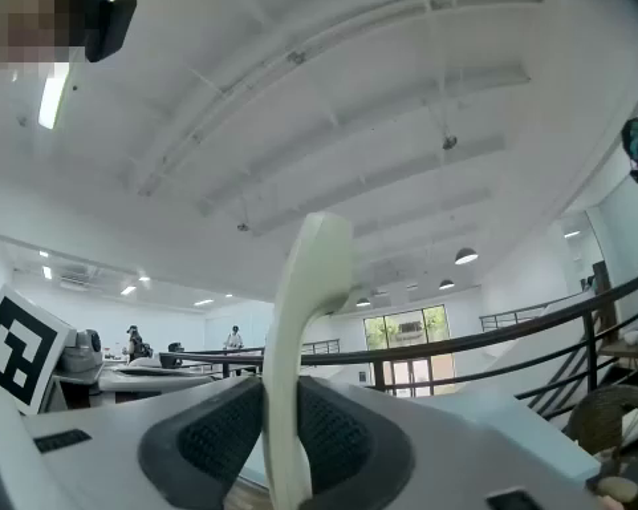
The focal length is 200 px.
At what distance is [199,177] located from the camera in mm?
2936

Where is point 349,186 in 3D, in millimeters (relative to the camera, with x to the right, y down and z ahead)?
(629, -1378, 4035)

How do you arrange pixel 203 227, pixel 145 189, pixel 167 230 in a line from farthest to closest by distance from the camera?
pixel 203 227, pixel 167 230, pixel 145 189

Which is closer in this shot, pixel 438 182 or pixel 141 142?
pixel 141 142

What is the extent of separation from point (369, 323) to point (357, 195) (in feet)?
15.544

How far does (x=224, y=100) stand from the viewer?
6.030 ft

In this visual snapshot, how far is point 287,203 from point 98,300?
7021mm

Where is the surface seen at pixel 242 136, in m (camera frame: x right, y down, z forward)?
(-1.025, -1.712, 2.524)

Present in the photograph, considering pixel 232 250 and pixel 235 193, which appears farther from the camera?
pixel 232 250

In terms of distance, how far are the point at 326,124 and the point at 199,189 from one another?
7.846ft

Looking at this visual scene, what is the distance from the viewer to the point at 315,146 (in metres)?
2.826

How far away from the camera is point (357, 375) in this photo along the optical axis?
7316 millimetres

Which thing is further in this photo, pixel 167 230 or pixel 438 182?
pixel 438 182

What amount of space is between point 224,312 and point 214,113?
600.8cm

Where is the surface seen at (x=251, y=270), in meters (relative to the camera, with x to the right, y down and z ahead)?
(-1.731, 0.377, 4.931)

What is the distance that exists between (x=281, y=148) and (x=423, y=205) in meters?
3.502

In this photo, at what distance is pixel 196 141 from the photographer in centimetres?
218.6

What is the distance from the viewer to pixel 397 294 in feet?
22.598

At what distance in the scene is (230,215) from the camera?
4.001 meters

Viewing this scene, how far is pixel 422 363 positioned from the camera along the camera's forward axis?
6729 millimetres

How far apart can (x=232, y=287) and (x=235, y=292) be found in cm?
16.0

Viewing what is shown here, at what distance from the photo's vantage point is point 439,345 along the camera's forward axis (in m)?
1.055

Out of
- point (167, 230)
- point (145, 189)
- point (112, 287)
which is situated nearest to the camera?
point (145, 189)
